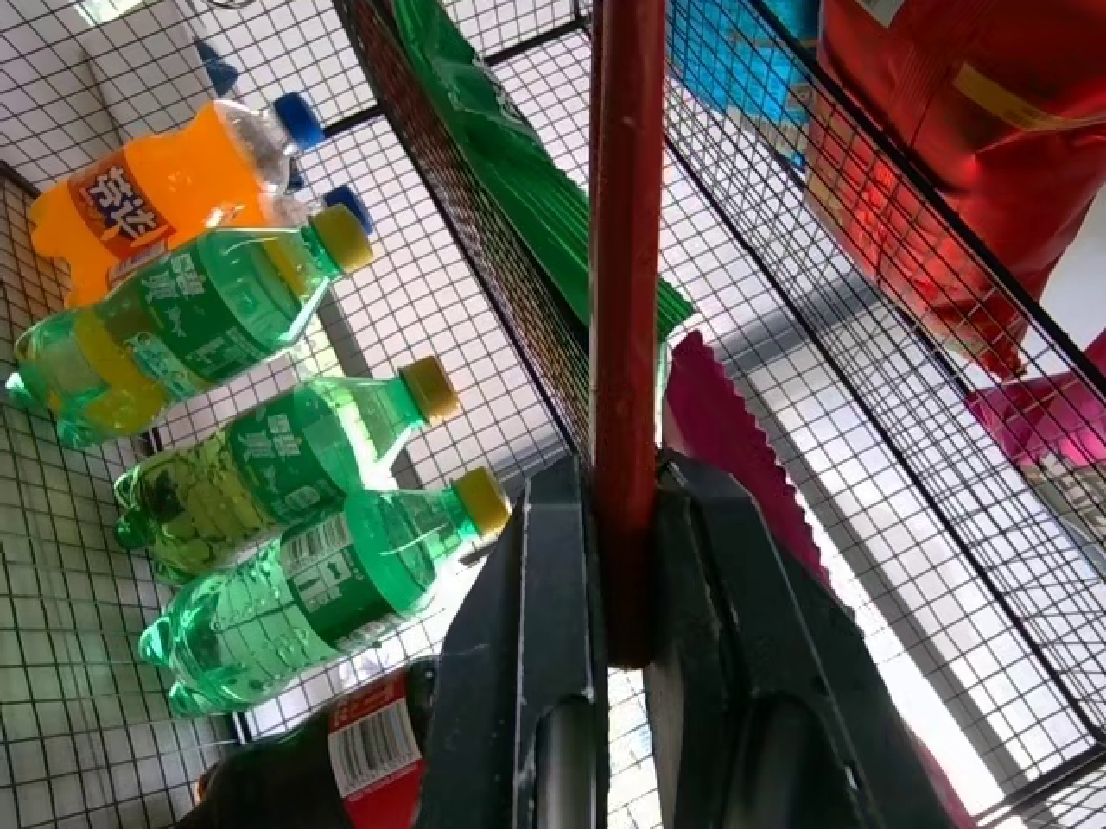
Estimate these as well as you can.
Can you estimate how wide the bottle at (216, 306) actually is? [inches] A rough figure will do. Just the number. 2
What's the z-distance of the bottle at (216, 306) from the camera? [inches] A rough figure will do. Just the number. 11
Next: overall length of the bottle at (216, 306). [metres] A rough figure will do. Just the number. 0.15
